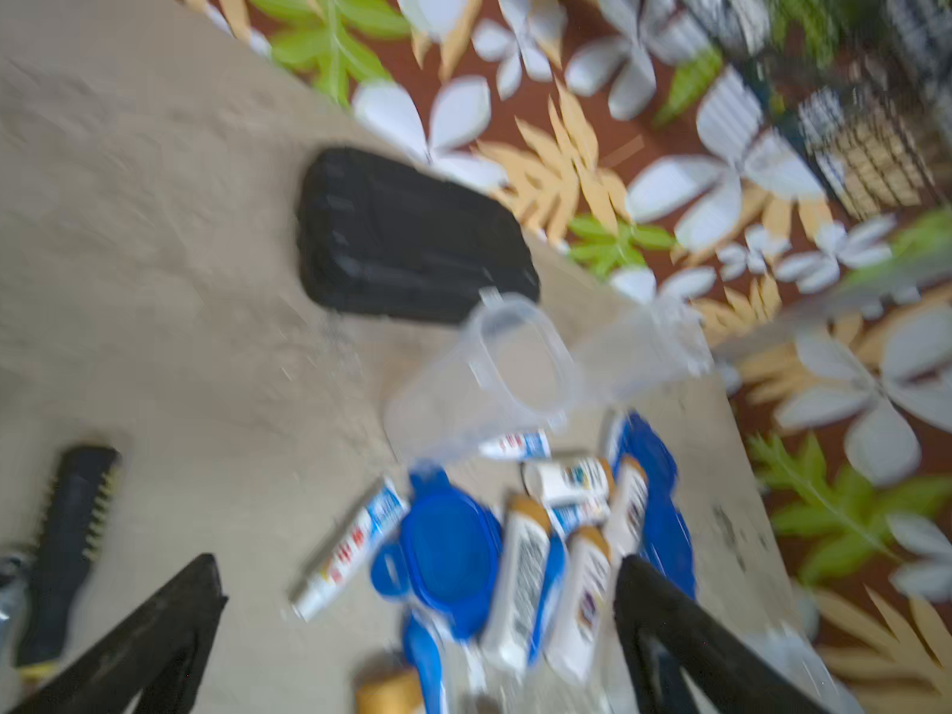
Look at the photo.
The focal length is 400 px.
The white bottle @ (510, 623): how wide? 1.5 inches
How far away does the white bottle @ (510, 623) sit from the point where this was shot? 11.5 inches
